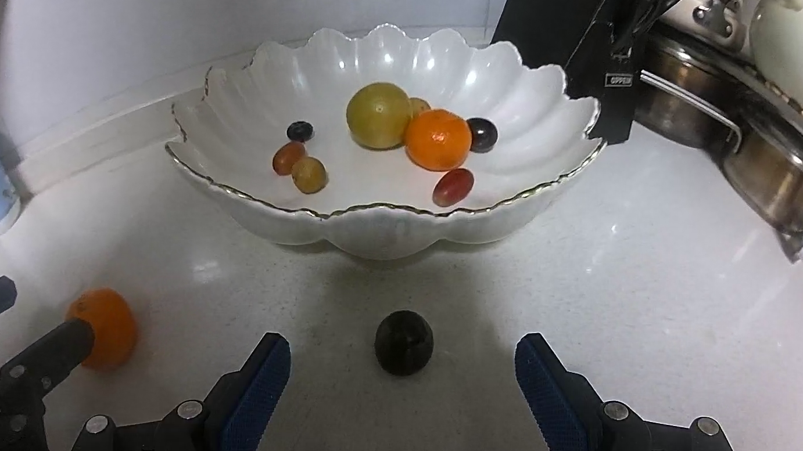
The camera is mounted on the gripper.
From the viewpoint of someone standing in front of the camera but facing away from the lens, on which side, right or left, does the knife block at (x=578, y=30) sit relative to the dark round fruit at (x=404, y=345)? Right.
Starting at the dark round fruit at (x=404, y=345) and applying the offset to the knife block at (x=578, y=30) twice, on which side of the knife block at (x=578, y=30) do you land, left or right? Right.
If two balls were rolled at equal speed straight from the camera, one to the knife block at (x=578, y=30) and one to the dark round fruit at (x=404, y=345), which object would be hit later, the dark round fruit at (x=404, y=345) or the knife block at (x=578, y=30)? The knife block.
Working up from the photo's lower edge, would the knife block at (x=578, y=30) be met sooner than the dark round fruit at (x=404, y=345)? No.
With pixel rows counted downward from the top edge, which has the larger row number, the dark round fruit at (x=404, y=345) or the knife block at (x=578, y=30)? The dark round fruit.
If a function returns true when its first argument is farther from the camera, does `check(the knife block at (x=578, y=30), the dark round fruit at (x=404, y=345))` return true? Yes.
